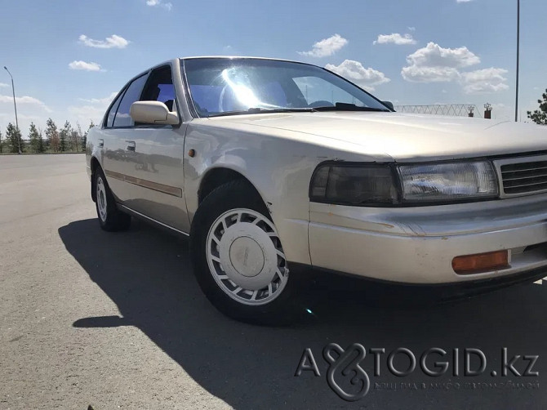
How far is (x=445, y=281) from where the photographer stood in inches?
76.7

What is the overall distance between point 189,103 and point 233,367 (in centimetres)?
188

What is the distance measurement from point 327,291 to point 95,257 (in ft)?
9.13

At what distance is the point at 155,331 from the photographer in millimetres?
2688

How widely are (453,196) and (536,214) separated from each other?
44 centimetres

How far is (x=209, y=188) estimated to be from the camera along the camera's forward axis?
2988 mm

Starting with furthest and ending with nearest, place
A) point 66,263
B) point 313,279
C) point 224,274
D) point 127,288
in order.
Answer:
point 66,263
point 127,288
point 224,274
point 313,279

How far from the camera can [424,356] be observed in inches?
91.4

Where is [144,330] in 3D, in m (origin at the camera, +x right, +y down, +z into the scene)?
(-0.74, 0.72, 2.70)

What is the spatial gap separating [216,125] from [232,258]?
2.74 feet

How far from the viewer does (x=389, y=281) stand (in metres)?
1.99

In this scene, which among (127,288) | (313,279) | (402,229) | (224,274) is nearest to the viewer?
(402,229)

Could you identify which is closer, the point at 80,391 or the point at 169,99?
the point at 80,391

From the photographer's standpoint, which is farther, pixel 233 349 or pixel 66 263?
pixel 66 263

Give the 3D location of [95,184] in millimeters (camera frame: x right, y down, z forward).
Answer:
(-2101, -246, 5582)

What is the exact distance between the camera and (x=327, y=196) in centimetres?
212

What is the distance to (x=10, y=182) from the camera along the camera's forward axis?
1203 cm

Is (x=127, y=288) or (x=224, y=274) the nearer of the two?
(x=224, y=274)

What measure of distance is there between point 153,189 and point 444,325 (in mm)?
2272

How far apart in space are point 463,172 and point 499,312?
1.23 m

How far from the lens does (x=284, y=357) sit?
2336mm

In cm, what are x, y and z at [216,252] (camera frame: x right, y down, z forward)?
(-34, 28, 279)

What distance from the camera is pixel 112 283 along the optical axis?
3.54 meters
